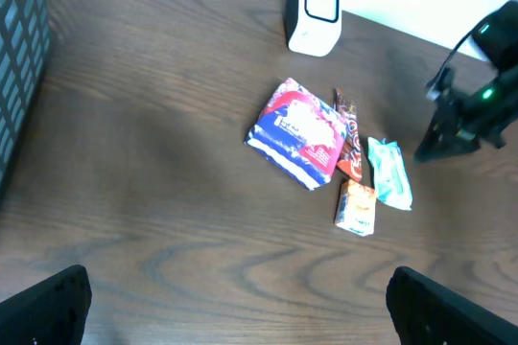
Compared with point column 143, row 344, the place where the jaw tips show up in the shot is higher.
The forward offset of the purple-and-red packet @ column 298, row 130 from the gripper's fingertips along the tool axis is 374 millimetres.
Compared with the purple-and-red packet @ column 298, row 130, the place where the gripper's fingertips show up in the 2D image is lower.
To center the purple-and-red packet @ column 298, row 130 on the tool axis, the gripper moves 91 millimetres right and 76 millimetres down.
